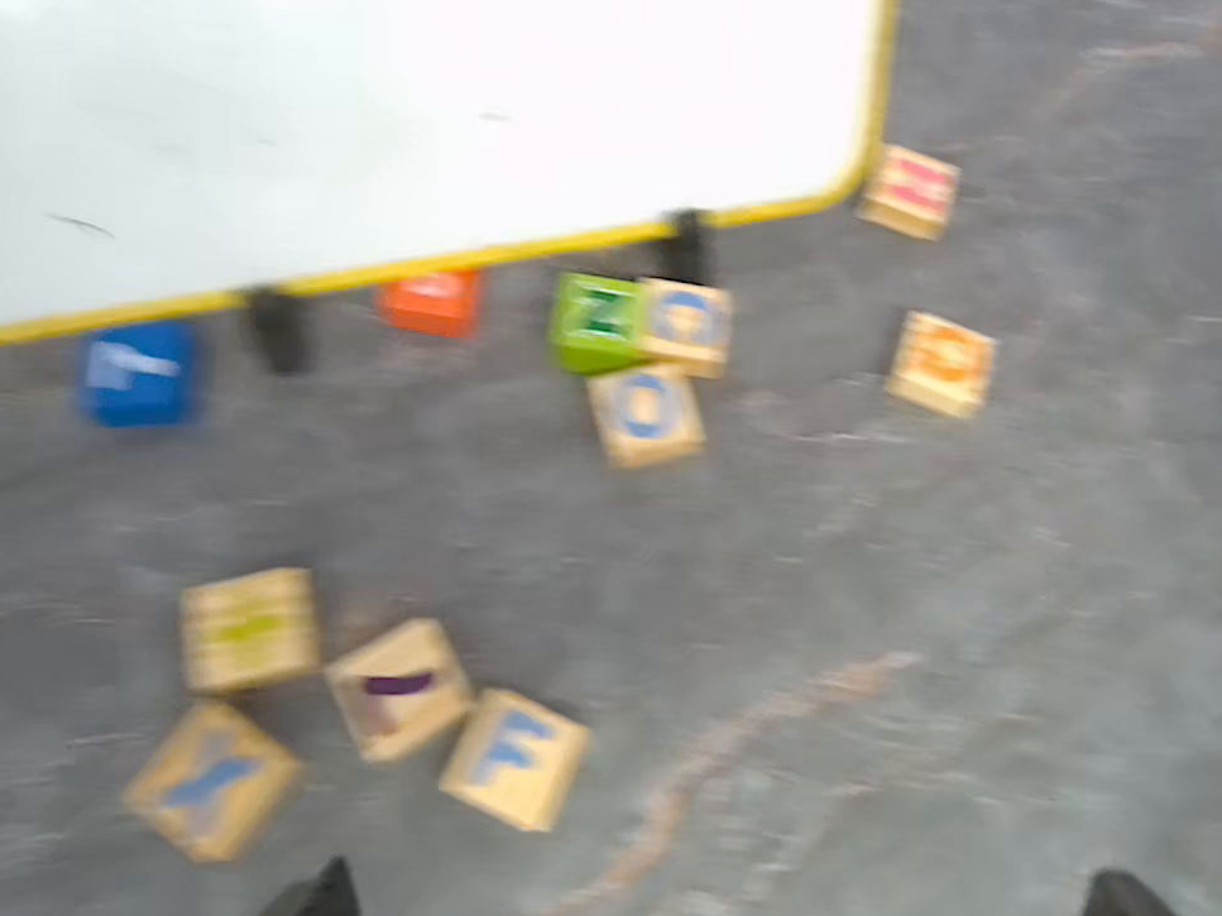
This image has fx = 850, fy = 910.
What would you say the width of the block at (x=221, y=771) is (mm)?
Approximately 36 mm
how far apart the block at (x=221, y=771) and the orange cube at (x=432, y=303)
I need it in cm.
Approximately 15.6 cm
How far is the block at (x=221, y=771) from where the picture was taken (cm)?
Approximately 24.2 cm
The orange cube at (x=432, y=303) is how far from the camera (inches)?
Approximately 12.1 in
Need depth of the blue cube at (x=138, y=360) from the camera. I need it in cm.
Approximately 28.5 cm
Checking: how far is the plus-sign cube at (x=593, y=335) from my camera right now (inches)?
Approximately 12.1 in
